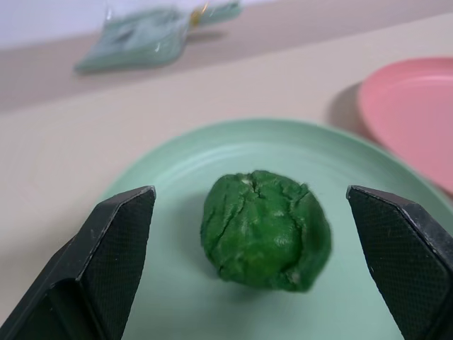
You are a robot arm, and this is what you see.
(1) Before the grasp: does the bumpy dark green ball fit within a 1 inch grip aperture?
[A] Yes [B] No
Solution: [B] No
(2) Any idea how far the bumpy dark green ball is from the pale mint green plate?
[A] 2.6 inches [B] 3.9 inches
Solution: [B] 3.9 inches
(3) Quick one: depth of the pale mint green plate?
[A] 7.6 inches [B] 5.4 inches
Solution: [A] 7.6 inches
